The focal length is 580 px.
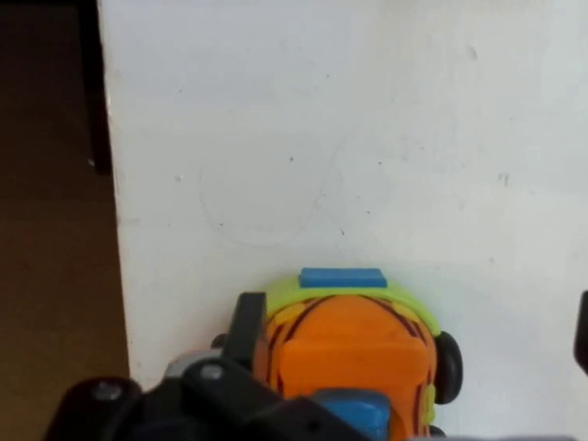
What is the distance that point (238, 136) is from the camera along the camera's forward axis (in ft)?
0.708

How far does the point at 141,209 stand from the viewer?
220 millimetres

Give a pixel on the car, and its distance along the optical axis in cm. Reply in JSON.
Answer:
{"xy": [355, 356], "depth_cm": 17.8}

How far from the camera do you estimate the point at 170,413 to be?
0.366 feet

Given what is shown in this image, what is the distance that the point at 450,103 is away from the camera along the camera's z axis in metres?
0.216

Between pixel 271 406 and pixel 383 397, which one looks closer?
pixel 271 406

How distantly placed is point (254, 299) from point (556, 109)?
0.470ft

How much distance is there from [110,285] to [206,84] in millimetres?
826

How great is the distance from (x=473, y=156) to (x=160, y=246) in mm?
125

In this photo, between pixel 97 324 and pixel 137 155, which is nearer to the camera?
pixel 137 155

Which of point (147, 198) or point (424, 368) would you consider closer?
point (424, 368)

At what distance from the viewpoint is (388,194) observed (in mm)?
222

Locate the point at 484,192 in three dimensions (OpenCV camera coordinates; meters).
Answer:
(0.074, -0.011, 0.223)

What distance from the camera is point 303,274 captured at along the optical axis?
0.212 m

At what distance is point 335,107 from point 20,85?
79.3cm

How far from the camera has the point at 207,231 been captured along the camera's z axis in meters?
0.223

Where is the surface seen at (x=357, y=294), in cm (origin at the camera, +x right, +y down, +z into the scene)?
(2.2, 2.6, 19.9)

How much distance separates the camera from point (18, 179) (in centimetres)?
90.8
